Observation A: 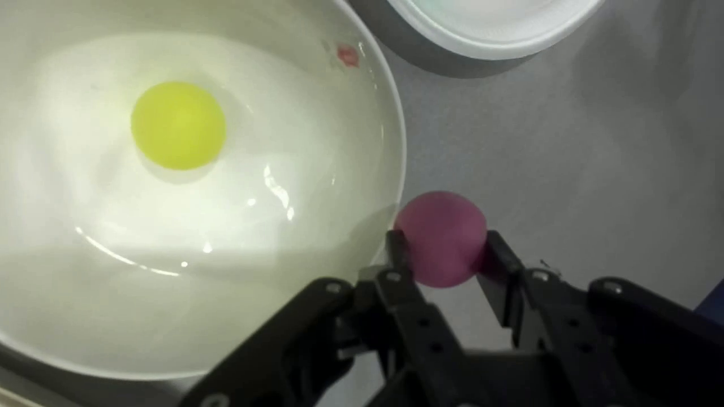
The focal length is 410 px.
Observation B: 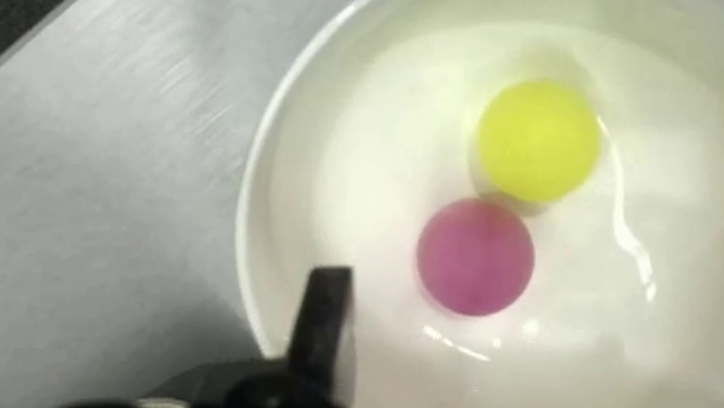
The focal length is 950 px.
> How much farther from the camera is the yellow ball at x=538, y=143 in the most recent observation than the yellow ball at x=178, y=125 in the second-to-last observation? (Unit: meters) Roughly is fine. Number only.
0.12
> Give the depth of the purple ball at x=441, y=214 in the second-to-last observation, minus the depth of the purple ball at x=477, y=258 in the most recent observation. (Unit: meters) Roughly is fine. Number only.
-0.15
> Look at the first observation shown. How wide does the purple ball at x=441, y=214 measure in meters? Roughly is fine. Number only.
0.04
